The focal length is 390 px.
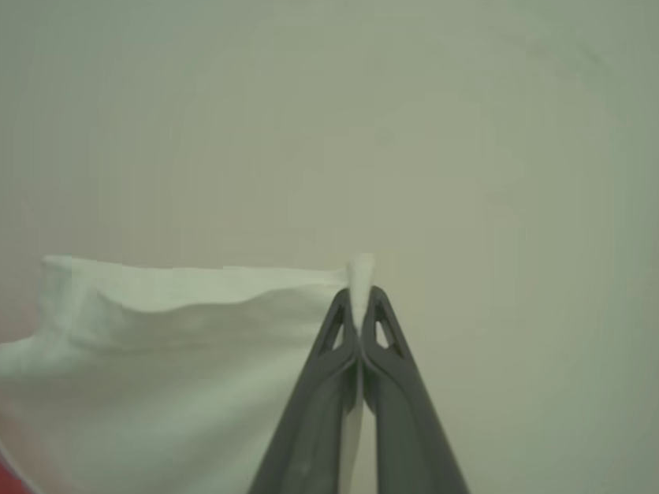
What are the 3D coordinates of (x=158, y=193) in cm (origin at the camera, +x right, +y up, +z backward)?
(-12.3, 3.8, -30.0)

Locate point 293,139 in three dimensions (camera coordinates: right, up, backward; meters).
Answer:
(-0.025, 0.078, -0.298)

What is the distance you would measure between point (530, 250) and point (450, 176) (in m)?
0.079

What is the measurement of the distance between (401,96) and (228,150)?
13.5cm

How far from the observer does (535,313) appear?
0.265m

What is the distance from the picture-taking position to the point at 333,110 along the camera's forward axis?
0.301 m

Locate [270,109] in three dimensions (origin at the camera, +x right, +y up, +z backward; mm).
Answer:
(-42, 101, -306)

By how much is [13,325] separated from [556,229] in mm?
410

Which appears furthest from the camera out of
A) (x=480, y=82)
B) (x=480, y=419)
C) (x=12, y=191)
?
(x=12, y=191)

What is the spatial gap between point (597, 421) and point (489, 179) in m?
0.202

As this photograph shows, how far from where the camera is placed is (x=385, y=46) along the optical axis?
322mm

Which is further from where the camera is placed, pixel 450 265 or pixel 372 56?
pixel 372 56

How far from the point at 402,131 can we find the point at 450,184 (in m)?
0.053

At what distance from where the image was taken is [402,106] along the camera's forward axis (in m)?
0.297

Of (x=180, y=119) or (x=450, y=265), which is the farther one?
(x=180, y=119)

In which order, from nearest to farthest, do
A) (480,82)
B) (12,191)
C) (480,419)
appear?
1. (480,419)
2. (480,82)
3. (12,191)

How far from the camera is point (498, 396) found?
0.266 meters

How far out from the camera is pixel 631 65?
291 mm

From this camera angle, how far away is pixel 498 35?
0.310 metres

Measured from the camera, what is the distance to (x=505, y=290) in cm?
26.8

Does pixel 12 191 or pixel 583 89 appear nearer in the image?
pixel 583 89

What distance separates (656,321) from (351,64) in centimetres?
30.4

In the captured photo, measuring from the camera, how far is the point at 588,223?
26.3 cm
